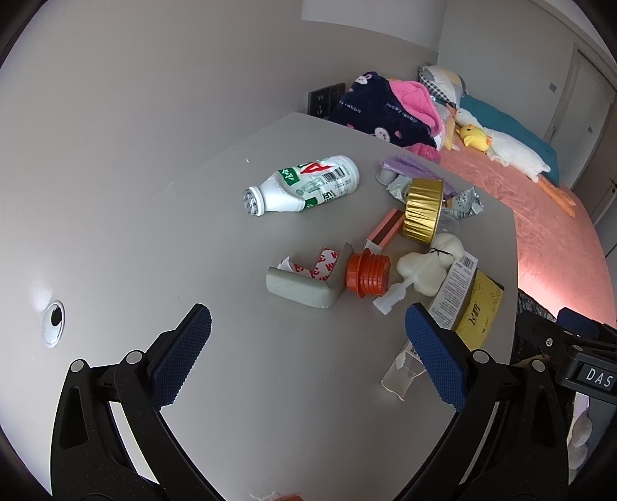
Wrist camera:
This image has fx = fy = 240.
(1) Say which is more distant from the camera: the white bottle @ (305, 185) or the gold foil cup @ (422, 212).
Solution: the white bottle
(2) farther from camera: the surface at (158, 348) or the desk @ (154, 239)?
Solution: the desk @ (154, 239)
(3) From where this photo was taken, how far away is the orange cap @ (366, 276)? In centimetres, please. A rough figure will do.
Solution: 18 cm
